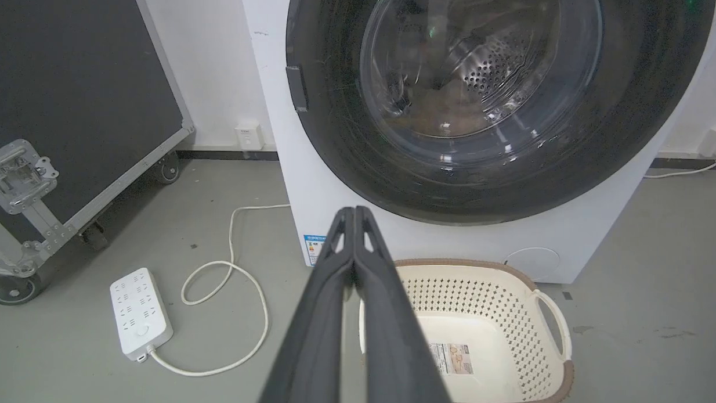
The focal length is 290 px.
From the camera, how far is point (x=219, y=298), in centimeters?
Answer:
Approximately 69.9 centimeters.
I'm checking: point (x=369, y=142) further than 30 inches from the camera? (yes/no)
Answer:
No.
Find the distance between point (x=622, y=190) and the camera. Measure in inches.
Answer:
Approximately 18.2 inches.
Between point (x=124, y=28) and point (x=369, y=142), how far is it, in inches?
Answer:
Approximately 36.6 inches.
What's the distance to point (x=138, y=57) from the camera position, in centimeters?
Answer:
Approximately 88.5 centimeters.
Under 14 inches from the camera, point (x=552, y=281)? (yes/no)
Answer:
No.
